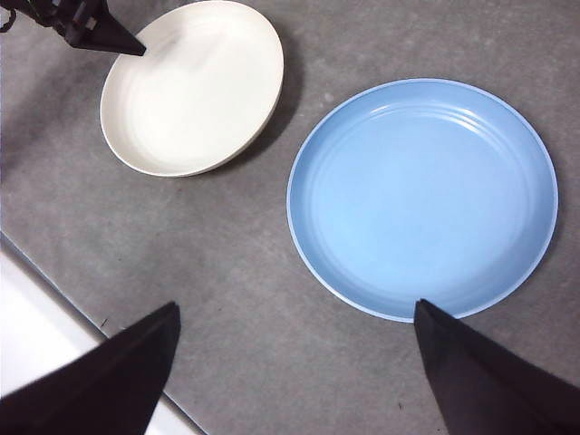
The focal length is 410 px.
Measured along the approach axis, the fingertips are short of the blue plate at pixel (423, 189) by 215 millimetres.
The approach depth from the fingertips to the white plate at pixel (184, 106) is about 336 millimetres.
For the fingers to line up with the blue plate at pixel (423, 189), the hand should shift 103 millimetres to the right.
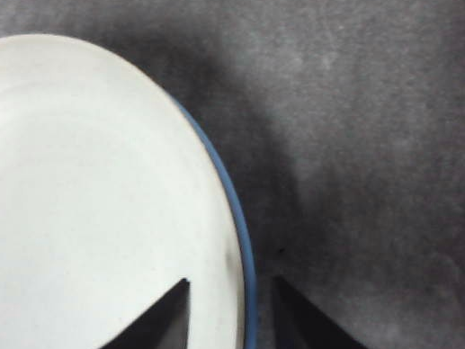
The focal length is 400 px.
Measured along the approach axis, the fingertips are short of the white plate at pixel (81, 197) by 55 millimetres.
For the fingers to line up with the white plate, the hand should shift 63 millimetres to the left.
